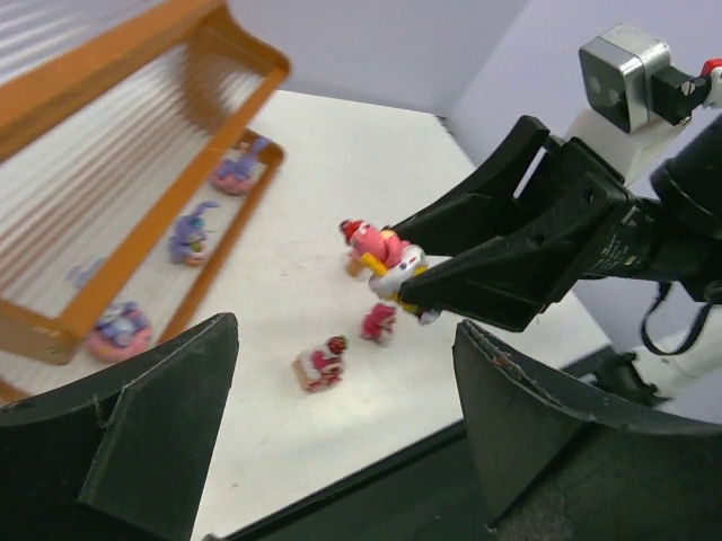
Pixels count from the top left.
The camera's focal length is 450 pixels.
After mirroring the image left-to-right, on which side of the gripper, right or left, would the strawberry cake toy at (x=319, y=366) sit? Right
Left or right: which direction should I push the purple bunny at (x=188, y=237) to widen its gap from the photo's centre line? Left
Would a rightward swipe starting at the strawberry cake toy, as seen by the camera, head toward the purple bunny? No
